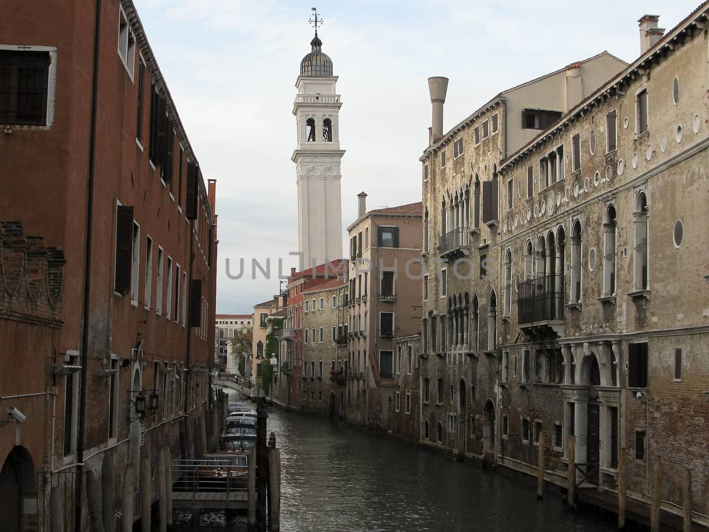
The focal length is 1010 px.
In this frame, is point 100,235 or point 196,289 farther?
point 196,289

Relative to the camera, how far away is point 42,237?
12339 mm

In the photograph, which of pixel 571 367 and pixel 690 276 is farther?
pixel 571 367

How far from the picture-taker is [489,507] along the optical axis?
80.5 feet

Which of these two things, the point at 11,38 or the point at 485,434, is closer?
the point at 11,38

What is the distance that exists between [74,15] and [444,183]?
88.4 ft

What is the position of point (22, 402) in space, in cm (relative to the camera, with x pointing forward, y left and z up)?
(1063, 349, -143)

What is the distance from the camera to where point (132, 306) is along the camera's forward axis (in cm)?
1754

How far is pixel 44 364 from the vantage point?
1155cm

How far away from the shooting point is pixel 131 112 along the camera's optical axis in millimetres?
16988

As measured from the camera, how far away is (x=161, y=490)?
730 inches

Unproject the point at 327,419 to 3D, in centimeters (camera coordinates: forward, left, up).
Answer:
(6413, 172, -972)

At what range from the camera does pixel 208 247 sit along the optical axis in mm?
40092

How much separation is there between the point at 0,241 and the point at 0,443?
2042 mm

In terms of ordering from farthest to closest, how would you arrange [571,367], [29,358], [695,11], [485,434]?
[485,434] > [571,367] > [695,11] > [29,358]

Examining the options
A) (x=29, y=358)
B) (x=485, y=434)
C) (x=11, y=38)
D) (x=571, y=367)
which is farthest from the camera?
(x=485, y=434)

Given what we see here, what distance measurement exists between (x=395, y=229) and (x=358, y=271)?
440 centimetres

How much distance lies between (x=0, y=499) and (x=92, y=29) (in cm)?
647

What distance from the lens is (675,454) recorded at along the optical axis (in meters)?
19.3

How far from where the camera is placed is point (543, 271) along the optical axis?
28489 mm

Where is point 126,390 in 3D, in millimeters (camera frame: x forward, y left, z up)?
(17191, 3869, -2121)

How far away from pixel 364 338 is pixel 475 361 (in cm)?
2075

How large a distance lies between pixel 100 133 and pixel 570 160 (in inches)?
595
